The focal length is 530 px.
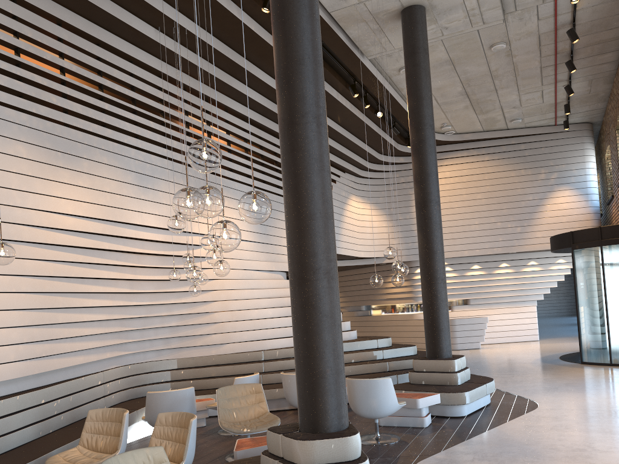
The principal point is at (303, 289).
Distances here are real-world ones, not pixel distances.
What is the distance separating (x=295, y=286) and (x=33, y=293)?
3453 mm

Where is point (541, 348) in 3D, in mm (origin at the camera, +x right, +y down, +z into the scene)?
(6469, 1595, 14486)

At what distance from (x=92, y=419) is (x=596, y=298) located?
32.0 feet

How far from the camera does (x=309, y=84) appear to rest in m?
3.93

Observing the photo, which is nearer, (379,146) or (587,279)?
(587,279)

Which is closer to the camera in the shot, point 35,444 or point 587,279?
point 35,444

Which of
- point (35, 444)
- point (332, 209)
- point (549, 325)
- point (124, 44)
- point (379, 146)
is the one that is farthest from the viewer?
point (549, 325)

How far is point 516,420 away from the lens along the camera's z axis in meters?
6.69

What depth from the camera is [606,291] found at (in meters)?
10.6

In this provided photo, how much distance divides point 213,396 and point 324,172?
5159mm

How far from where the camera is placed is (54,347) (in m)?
6.21

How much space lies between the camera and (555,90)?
12.2m

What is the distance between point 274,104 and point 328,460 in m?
8.24

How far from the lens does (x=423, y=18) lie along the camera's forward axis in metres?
8.01

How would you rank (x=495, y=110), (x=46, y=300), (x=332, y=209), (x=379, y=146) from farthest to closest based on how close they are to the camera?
(x=379, y=146) → (x=495, y=110) → (x=46, y=300) → (x=332, y=209)

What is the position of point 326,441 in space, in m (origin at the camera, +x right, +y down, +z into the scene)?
(0.16, 1.05, 3.68)

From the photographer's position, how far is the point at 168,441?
4.73 m

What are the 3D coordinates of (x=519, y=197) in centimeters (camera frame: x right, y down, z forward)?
(614, -261, 1514)

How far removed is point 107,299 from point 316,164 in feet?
14.2

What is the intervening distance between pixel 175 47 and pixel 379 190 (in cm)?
920

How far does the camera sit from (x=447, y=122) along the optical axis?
46.0ft

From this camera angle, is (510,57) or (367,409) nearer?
(367,409)

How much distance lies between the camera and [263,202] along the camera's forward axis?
2604 mm
